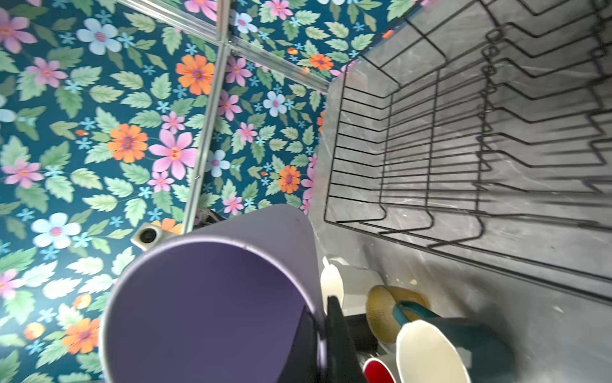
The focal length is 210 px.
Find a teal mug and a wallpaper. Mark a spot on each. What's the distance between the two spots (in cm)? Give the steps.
Teal mug: pixel (449, 359), depth ≈ 24.3 cm
Wallpaper: pixel (107, 77), depth ≈ 60.8 cm
Offset in the image plane ≈ 88.8 cm
Depth offset = 60.8 - 24.3 = 36.5 cm
Total distance = sqrt(offset in the image plane^2 + depth offset^2) = sqrt(88.8^2 + 36.5^2) = 96.0 cm
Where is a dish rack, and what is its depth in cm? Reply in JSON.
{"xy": [472, 168], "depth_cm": 32.0}
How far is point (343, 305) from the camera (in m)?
0.358
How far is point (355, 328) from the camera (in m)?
0.408
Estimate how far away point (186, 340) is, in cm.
10.1
